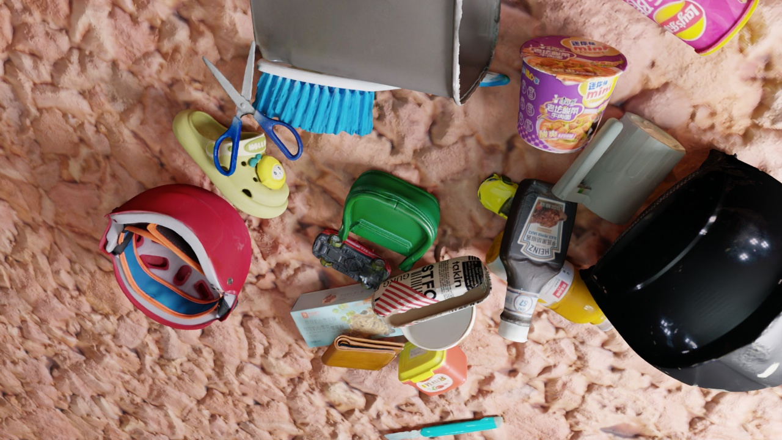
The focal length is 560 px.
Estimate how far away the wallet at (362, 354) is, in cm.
86.5
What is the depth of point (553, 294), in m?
0.713
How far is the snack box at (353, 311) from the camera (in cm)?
86.7
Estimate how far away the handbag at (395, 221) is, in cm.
76.1
